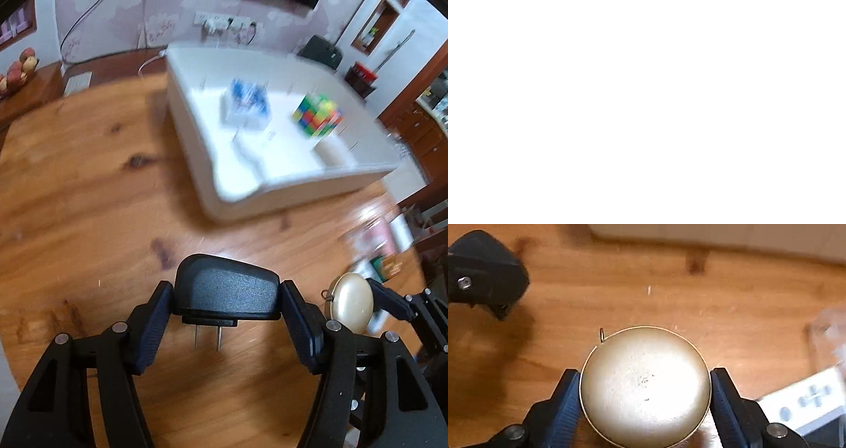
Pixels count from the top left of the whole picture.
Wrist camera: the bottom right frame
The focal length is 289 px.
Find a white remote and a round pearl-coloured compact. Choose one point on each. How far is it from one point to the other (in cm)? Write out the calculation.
White remote: pixel (804, 402), depth ≈ 11.8 cm
Round pearl-coloured compact: pixel (645, 388), depth ≈ 10.0 cm
Gap across the image ≈ 7.9 cm
Depth gap = 11.8 − 10.0 = 1.8 cm
Distance = √(gap across the image² + depth gap²) = √(7.9² + 1.8²) = 8.1 cm
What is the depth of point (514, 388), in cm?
15.0
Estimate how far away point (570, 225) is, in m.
0.216
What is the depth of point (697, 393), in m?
0.101
